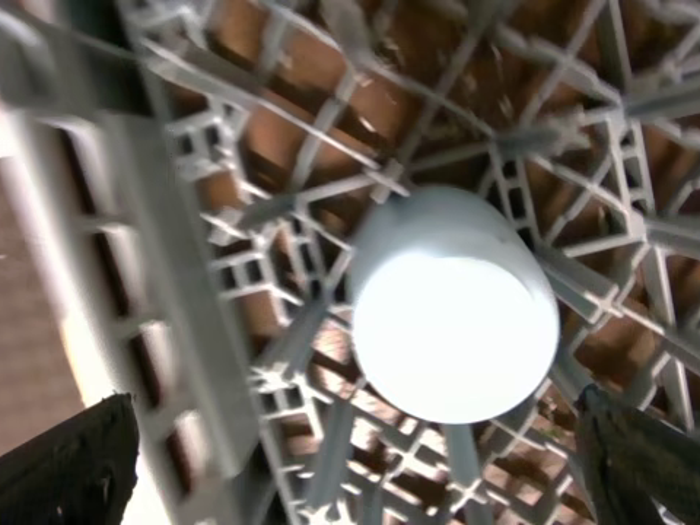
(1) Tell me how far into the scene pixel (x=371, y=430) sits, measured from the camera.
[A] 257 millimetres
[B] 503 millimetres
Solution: A
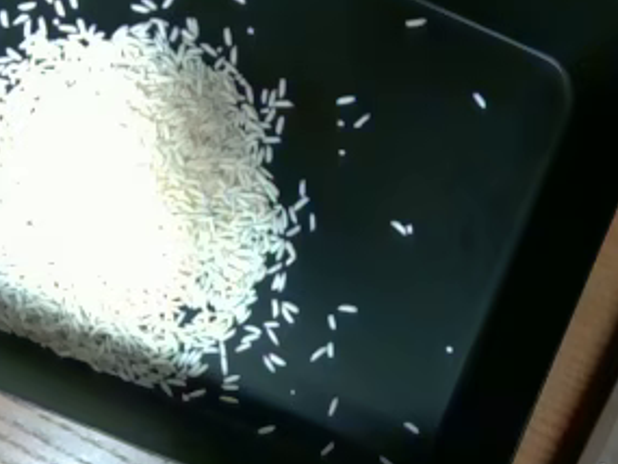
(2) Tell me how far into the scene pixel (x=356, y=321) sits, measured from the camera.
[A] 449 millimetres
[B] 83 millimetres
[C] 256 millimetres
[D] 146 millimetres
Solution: C
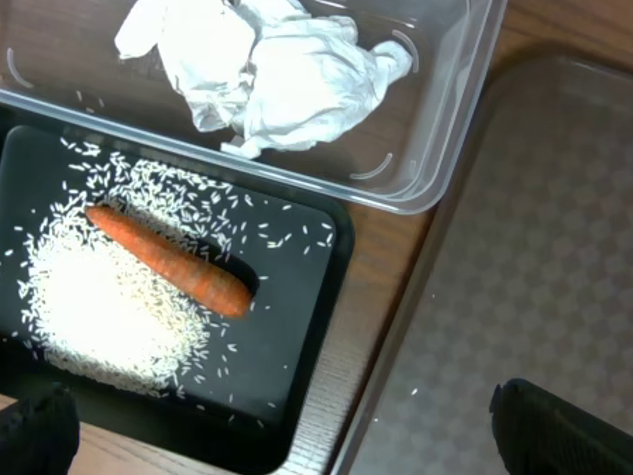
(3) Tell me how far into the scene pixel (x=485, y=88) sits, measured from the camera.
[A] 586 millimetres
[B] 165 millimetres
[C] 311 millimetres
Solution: C
